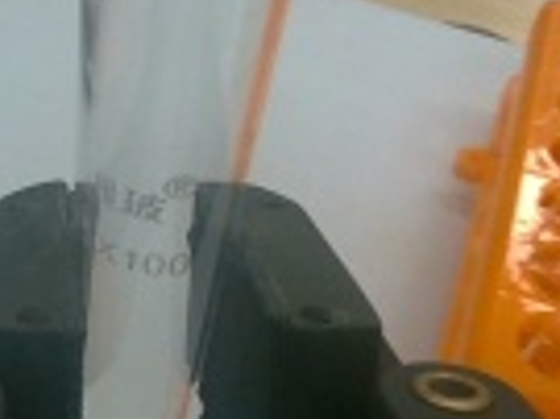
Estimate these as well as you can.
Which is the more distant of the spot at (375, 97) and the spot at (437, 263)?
spot at (375, 97)

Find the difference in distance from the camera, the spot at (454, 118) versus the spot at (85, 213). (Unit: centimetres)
25.7

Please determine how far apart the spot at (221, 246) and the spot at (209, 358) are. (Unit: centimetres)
1.5

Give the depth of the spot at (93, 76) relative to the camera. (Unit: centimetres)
7.5

